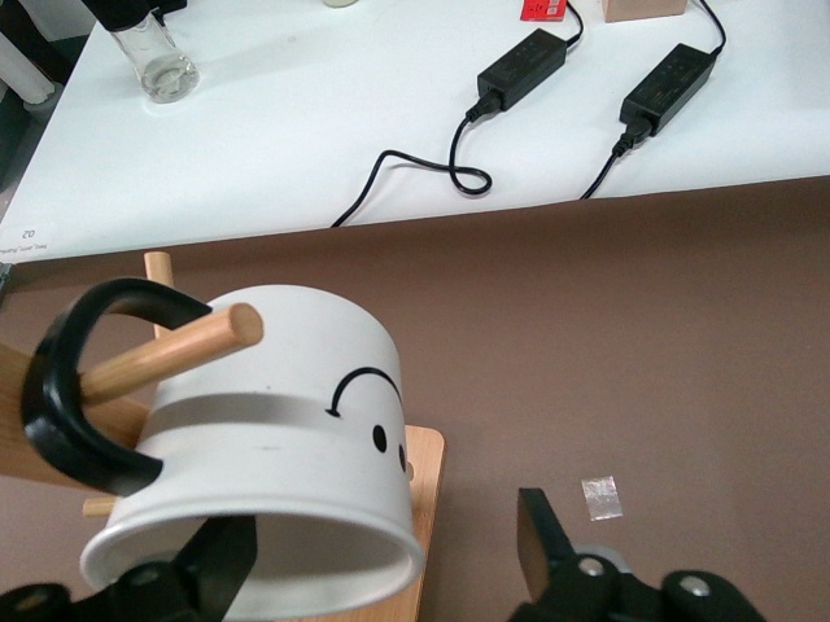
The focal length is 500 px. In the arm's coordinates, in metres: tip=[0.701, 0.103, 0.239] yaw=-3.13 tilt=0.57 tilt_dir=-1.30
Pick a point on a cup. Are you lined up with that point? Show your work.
Cup: pixel (279, 434)
Going straight down, the gripper lands at: (387, 506)
Offset right in the image ≈ -0.019 m
Offset up in the image ≈ 0.014 m
Image right, in the arm's axes = (cos(yaw), sin(yaw)) = (cos(-3.13), sin(-3.13)) = (-1.000, -0.012)
Image up, in the arm's axes = (-sin(yaw), cos(yaw)) = (0.012, -1.000)
Move = offset right × image right + offset up × image up = -0.019 × (-1.000, -0.012) + 0.014 × (0.012, -1.000) = (0.019, -0.014) m
Target = tip + move = (0.701, 0.103) + (0.019, -0.014) = (0.720, 0.089) m
Distance to move = √(0.019² + (-0.014)²) = 0.024 m
Lined up (within 0.02 m)? 0.024 ≥ 0.02, so no
